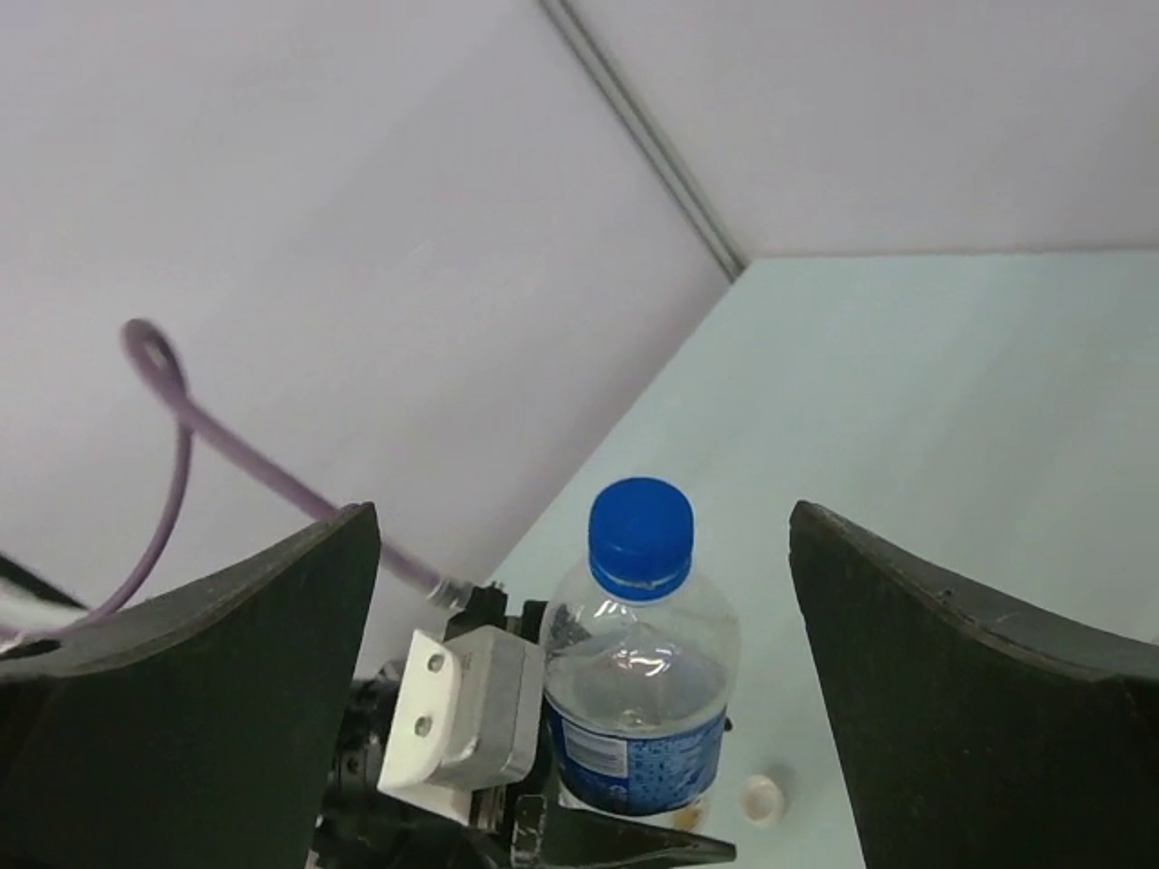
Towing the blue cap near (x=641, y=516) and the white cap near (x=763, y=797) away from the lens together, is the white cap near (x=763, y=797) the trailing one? no
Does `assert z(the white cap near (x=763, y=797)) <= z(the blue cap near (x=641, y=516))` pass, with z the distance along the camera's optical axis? no
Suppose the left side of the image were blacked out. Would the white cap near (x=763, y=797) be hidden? no
